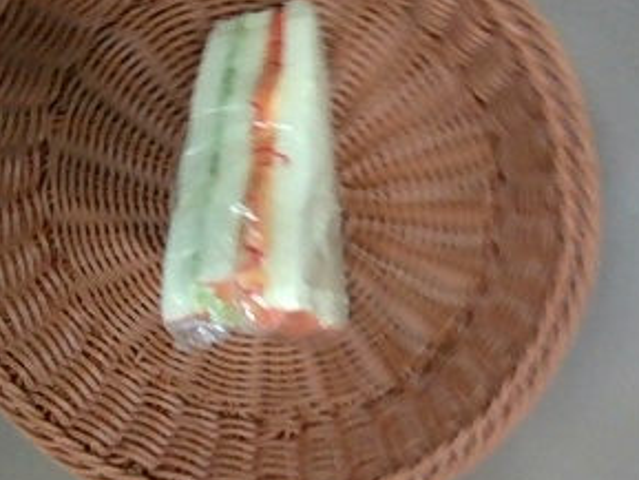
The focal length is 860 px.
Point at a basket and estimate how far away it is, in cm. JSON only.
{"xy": [445, 357], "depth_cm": 41.5}
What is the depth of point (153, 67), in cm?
39.1
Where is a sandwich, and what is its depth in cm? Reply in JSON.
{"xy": [255, 171], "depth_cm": 32.5}
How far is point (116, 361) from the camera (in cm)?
42.0
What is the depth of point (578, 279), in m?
0.368
